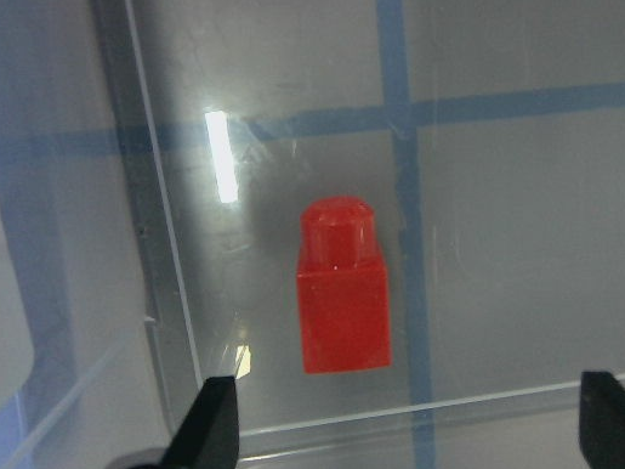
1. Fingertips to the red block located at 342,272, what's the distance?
0.044 meters
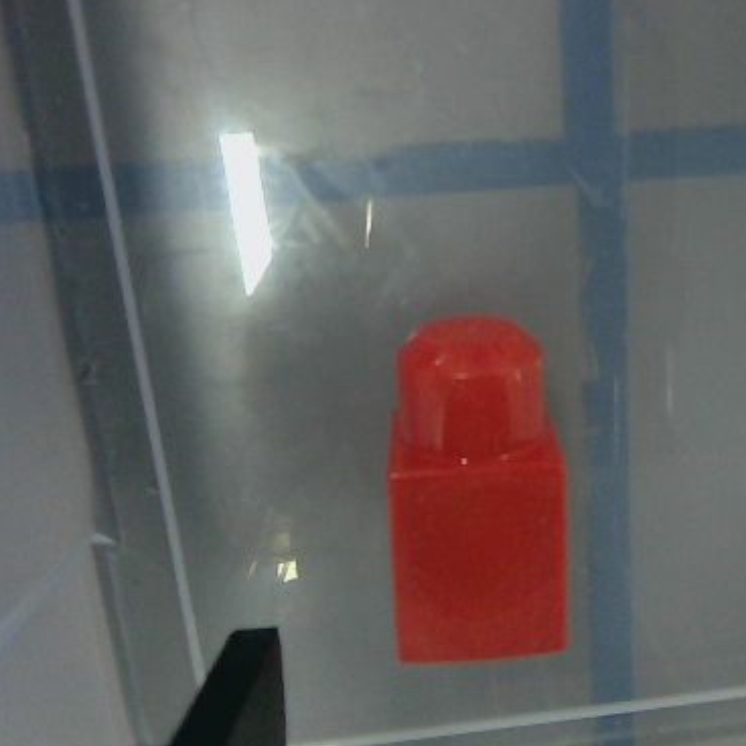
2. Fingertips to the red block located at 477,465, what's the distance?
0.034 meters
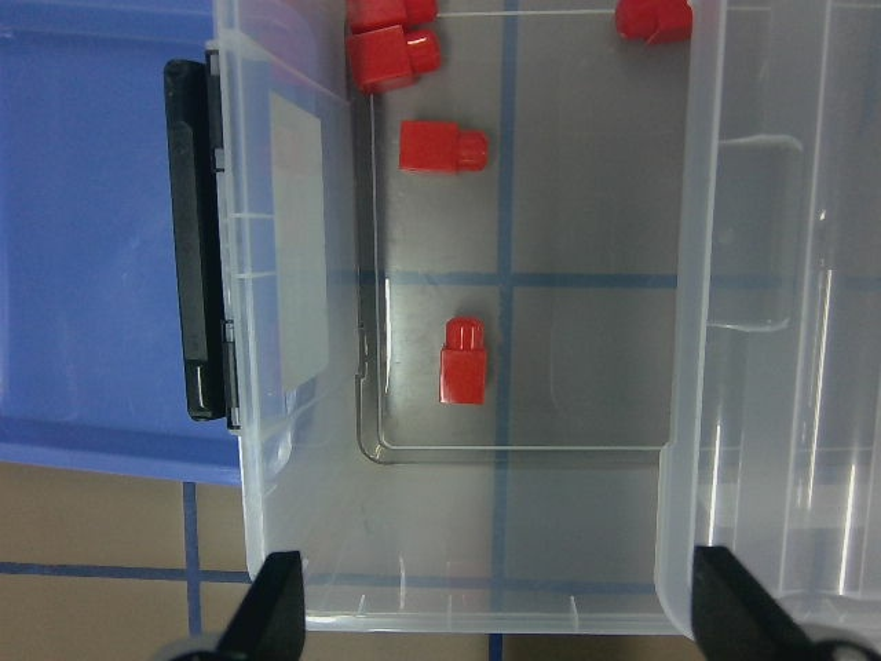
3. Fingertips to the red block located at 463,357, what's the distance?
0.271 meters
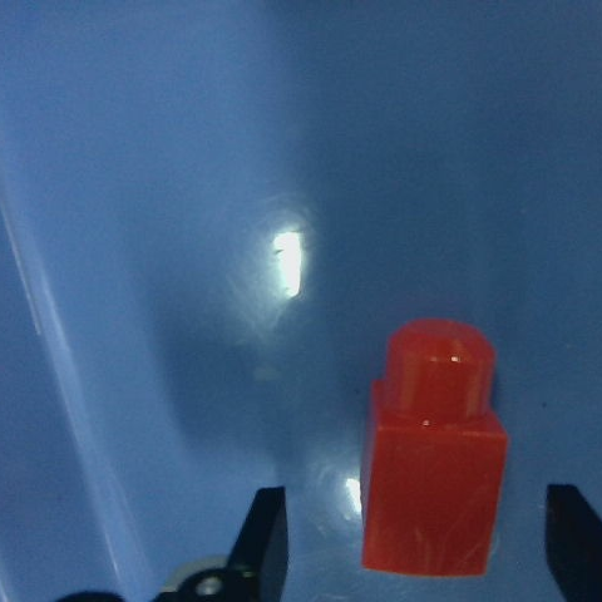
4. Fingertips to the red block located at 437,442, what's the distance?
0.034 meters
